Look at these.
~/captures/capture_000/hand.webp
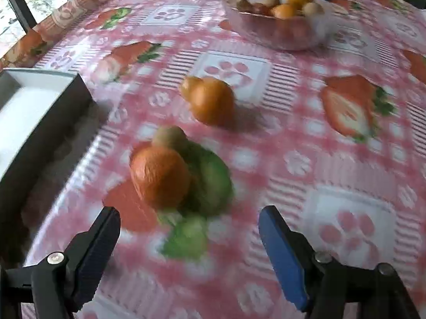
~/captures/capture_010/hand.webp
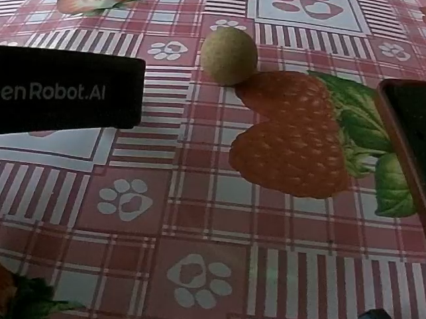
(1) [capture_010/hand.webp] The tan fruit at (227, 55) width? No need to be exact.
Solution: My estimate is 1 inch.
